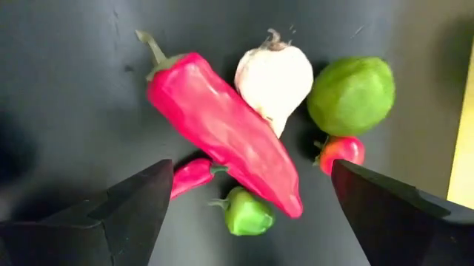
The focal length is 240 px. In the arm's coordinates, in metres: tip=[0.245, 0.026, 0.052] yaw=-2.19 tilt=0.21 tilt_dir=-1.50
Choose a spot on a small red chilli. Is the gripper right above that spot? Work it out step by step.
Small red chilli: at (192, 176)
Where the gripper would land: (246, 152)
Offset right in the picture: about -0.031 m
Offset up in the picture: about -0.020 m
Picture right, in the arm's axes = (cos(yaw), sin(yaw)) = (cos(-2.19), sin(-2.19)) = (-0.580, -0.814)
Picture up, in the arm's axes = (-sin(yaw), cos(yaw)) = (0.814, -0.580)
Move = offset right * picture right + offset up * picture up = -0.031 * (-0.580, -0.814) + (-0.020) * (0.814, -0.580) = (0.002, 0.037) m
Goal = tip + move = (0.245, 0.026) + (0.002, 0.037) = (0.247, 0.063) m
Distance to move = sqrt(0.002^2 + 0.037^2) = 0.037 m
Lined up (within 0.02 m)? 0.037 >= 0.02, so no
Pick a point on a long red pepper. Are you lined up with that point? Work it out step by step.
Long red pepper: at (222, 129)
Where the gripper would land: (246, 152)
Offset right in the picture: about -0.013 m
Offset up in the picture: about 0.014 m
Picture right, in the arm's axes = (cos(yaw), sin(yaw)) = (cos(-2.19), sin(-2.19)) = (-0.580, -0.814)
Picture up, in the arm's axes = (-sin(yaw), cos(yaw)) = (0.814, -0.580)
Move = offset right * picture right + offset up * picture up = -0.013 * (-0.580, -0.814) + 0.014 * (0.814, -0.580) = (0.019, 0.002) m
Goal = tip + move = (0.245, 0.026) + (0.019, 0.002) = (0.264, 0.028) m
Distance to move = sqrt(0.019^2 + 0.002^2) = 0.019 m
Lined up (within 0.02 m)? 0.019 < 0.02, so yes
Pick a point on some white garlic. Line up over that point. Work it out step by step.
White garlic: at (276, 77)
Where the gripper would land: (246, 152)
Offset right in the picture: about 0.014 m
Offset up in the picture: about 0.042 m
Picture right, in the arm's axes = (cos(yaw), sin(yaw)) = (cos(-2.19), sin(-2.19)) = (-0.580, -0.814)
Picture up, in the arm's axes = (-sin(yaw), cos(yaw)) = (0.814, -0.580)
Move = offset right * picture right + offset up * picture up = 0.014 * (-0.580, -0.814) + 0.042 * (0.814, -0.580) = (0.026, -0.036) m
Goal = tip + move = (0.245, 0.026) + (0.026, -0.036) = (0.271, -0.010) m
Distance to move = sqrt(0.026^2 + (-0.036)^2) = 0.044 m
Lined up to begin with (within 0.02 m)? 0.044 >= 0.02, so no
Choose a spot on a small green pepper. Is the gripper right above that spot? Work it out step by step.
Small green pepper: at (246, 211)
Where the gripper would land: (246, 152)
Offset right in the picture: about 0.003 m
Offset up in the picture: about -0.042 m
Picture right, in the arm's axes = (cos(yaw), sin(yaw)) = (cos(-2.19), sin(-2.19)) = (-0.580, -0.814)
Picture up, in the arm's axes = (-sin(yaw), cos(yaw)) = (0.814, -0.580)
Move = offset right * picture right + offset up * picture up = 0.003 * (-0.580, -0.814) + (-0.042) * (0.814, -0.580) = (-0.036, 0.022) m
Goal = tip + move = (0.245, 0.026) + (-0.036, 0.022) = (0.209, 0.048) m
Distance to move = sqrt((-0.036)^2 + 0.022^2) = 0.042 m
Lined up (within 0.02 m)? 0.042 >= 0.02, so no
